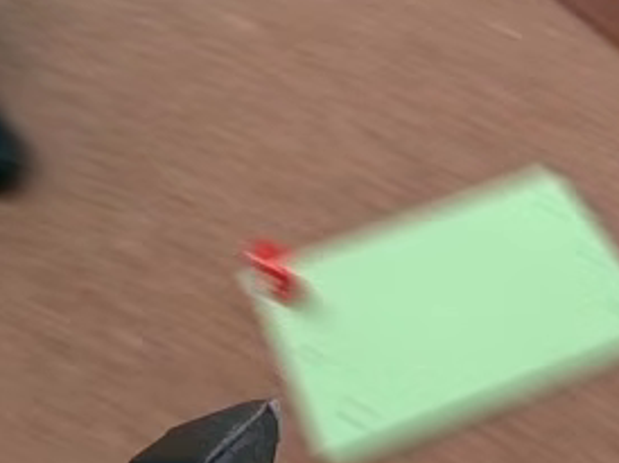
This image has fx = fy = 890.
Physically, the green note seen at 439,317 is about 3.0 inches in length.
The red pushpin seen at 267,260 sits 7.4 inches from the camera.
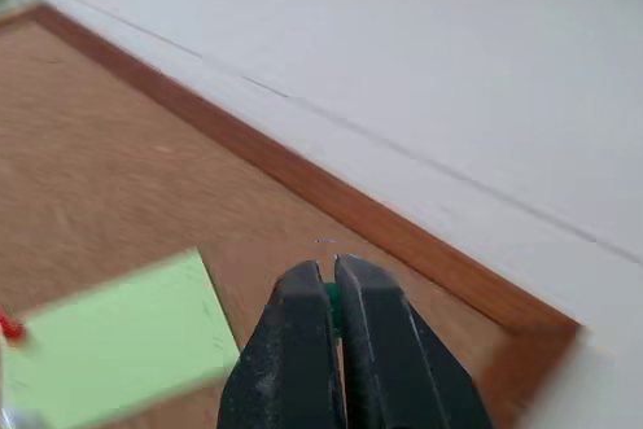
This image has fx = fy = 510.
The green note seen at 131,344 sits 6.8 inches from the camera.
